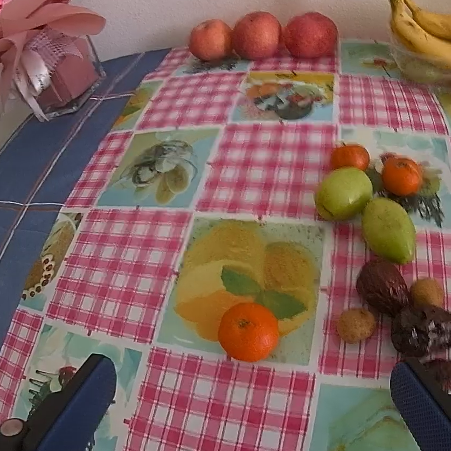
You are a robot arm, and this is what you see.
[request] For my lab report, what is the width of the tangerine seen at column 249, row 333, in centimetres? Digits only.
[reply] 3.8
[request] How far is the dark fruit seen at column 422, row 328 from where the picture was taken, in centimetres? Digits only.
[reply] 17.6
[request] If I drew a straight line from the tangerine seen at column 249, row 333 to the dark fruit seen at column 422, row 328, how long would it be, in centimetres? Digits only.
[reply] 10.7
